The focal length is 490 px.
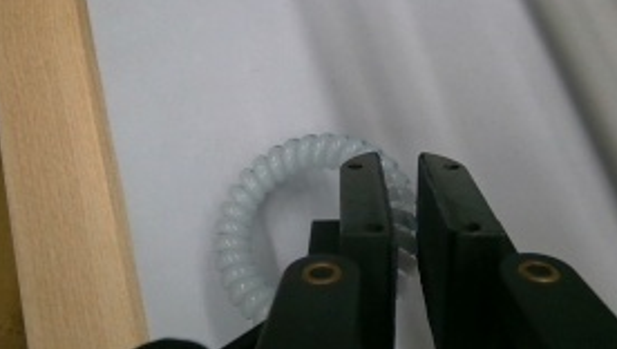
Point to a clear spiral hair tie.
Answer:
(258,213)

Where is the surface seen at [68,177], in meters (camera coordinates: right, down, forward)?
(-0.075, 0.001, 0.159)

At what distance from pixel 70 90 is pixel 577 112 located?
164mm

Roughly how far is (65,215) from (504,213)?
0.433 feet

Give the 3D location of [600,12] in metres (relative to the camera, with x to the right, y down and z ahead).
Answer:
(0.098, -0.055, 0.152)

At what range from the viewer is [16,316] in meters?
0.16

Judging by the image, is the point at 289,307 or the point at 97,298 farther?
the point at 97,298

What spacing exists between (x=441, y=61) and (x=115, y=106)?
0.10 metres

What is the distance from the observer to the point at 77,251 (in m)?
0.15

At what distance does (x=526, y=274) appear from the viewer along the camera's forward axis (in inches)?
2.69

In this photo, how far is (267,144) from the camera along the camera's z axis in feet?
0.46

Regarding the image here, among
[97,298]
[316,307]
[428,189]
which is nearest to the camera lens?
[316,307]

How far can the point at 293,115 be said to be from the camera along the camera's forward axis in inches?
5.70

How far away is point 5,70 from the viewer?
16.9cm

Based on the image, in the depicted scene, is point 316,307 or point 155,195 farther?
point 155,195

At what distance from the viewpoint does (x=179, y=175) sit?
0.14 meters

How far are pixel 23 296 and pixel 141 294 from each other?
4.4 centimetres

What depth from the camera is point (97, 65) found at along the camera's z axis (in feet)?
0.49
